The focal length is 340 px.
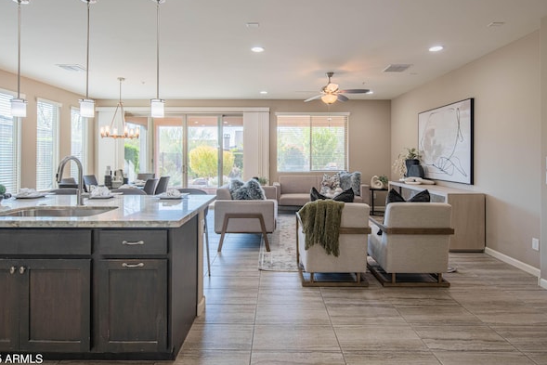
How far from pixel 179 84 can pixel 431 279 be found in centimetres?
573

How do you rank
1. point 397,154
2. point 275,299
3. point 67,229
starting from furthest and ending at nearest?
1. point 397,154
2. point 275,299
3. point 67,229

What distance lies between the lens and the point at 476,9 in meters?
3.45

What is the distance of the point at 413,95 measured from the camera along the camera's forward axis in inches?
286

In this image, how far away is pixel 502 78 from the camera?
4.49 m

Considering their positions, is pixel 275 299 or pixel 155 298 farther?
pixel 275 299

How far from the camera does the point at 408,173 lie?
6.94 metres

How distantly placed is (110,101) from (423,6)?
7.74 metres

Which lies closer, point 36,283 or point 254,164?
point 36,283

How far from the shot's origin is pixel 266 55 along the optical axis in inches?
195

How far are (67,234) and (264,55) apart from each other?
12.4 ft

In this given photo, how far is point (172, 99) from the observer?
8615 mm

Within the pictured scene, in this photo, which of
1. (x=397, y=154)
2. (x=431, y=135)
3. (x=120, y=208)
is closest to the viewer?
(x=120, y=208)

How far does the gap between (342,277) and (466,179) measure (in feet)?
9.30

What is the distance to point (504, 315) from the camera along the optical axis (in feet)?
9.40

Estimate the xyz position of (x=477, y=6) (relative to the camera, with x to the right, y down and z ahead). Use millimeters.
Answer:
(2007, -1734, 3369)

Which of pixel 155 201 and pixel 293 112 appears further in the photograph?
pixel 293 112

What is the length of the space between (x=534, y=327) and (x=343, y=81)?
5009mm

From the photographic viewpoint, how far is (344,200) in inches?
144

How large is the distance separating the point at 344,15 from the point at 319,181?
16.8ft

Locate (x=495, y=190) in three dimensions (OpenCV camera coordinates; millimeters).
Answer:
(2975, 112, 4623)

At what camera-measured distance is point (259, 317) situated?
9.24 feet

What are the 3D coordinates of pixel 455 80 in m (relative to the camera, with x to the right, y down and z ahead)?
(2.98, -1.68, 5.63)
